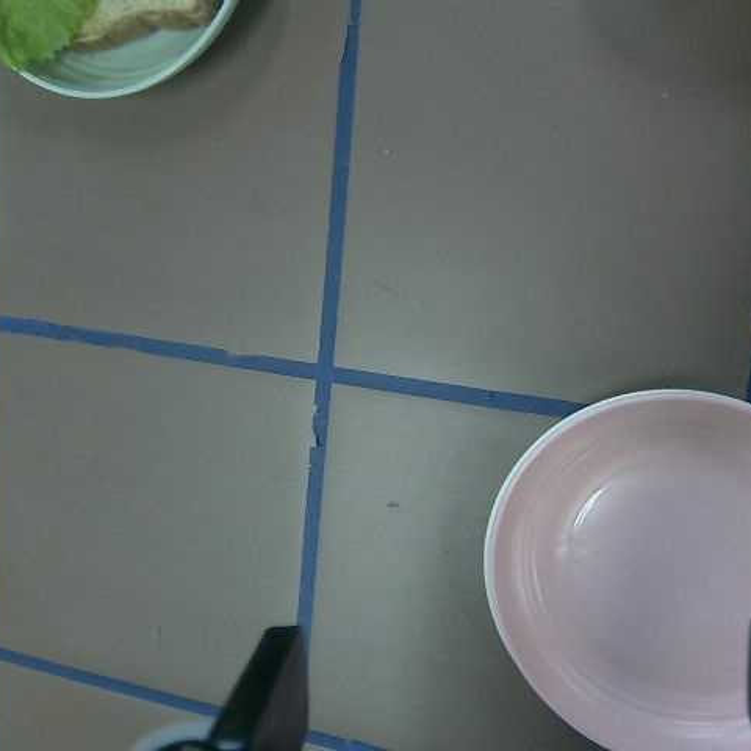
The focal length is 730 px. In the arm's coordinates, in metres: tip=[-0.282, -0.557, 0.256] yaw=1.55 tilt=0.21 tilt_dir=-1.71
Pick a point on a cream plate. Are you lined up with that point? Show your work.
Cream plate: at (668, 517)
Going straight down, the gripper lands at: (583, 446)
Gap right in the picture ≈ 0.045 m
Gap up in the picture ≈ -0.040 m
Picture right, in the arm's axes = (cos(yaw), sin(yaw)) = (cos(1.55), sin(1.55)) = (0.021, 1.000)
Picture up, in the arm's axes = (-sin(yaw), cos(yaw)) = (-1.000, 0.021)
Move = gap right * picture right + gap up * picture up = 0.045 * (0.021, 1.000) + (-0.040) * (-1.000, 0.021) = (0.041, 0.044) m
Target = tip + move = (-0.282, -0.557) + (0.041, 0.044) = (-0.241, -0.513) m
Distance to move = sqrt(0.041^2 + 0.044^2) = 0.060 m
Lined up (within 0.02 m)? 0.060 >= 0.02, so no
